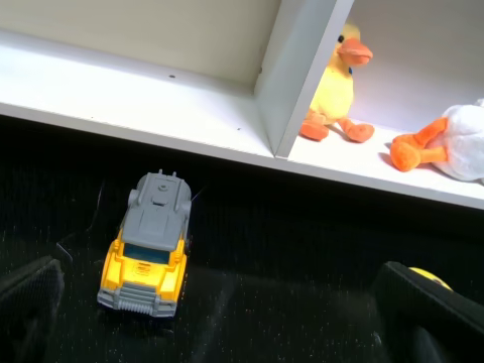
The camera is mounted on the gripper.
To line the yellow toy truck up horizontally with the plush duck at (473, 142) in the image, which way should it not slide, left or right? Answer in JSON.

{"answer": "left"}

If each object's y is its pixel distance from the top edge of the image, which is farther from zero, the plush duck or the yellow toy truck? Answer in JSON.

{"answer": "the yellow toy truck"}

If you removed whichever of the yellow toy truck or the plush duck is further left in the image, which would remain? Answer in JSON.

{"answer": "the plush duck"}

